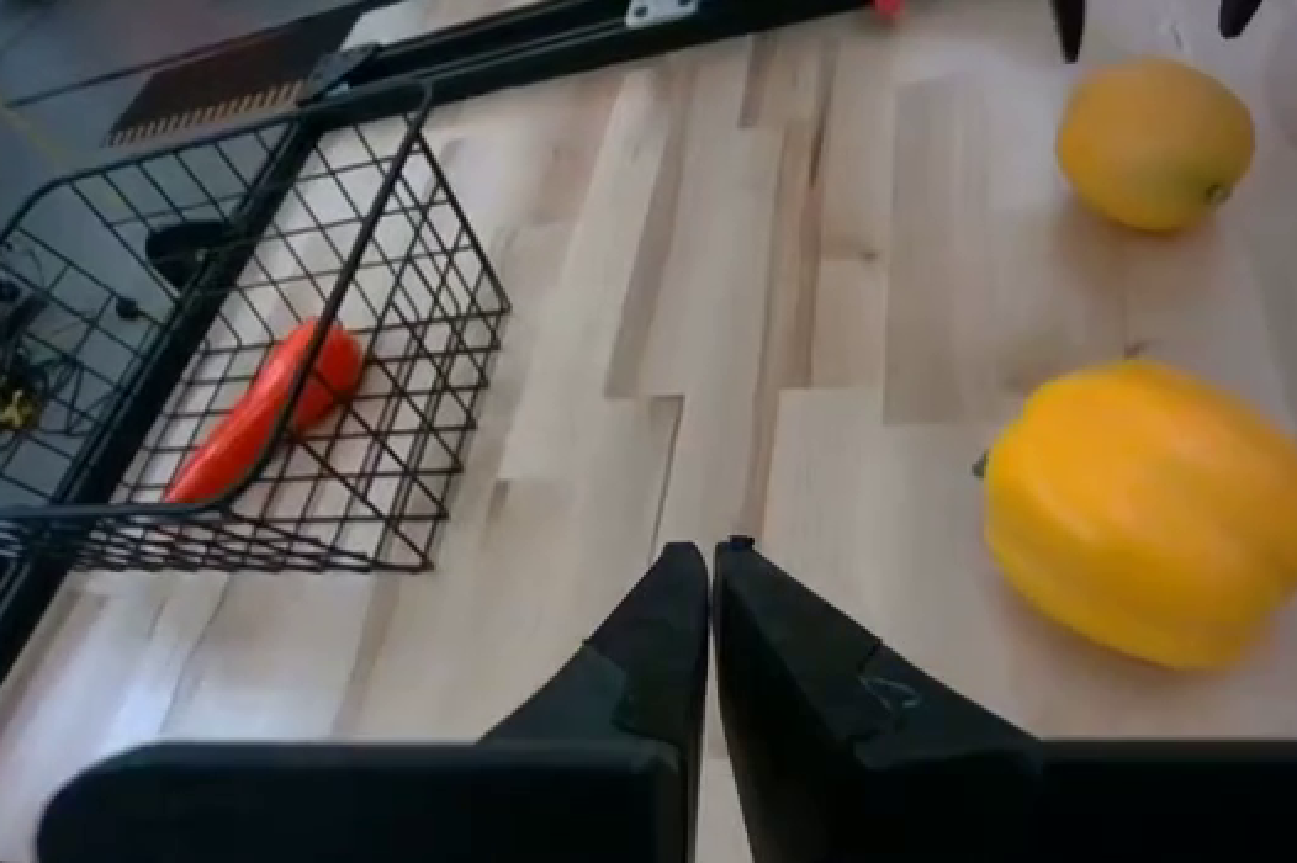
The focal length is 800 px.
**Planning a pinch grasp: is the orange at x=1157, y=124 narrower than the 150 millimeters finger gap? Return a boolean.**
true

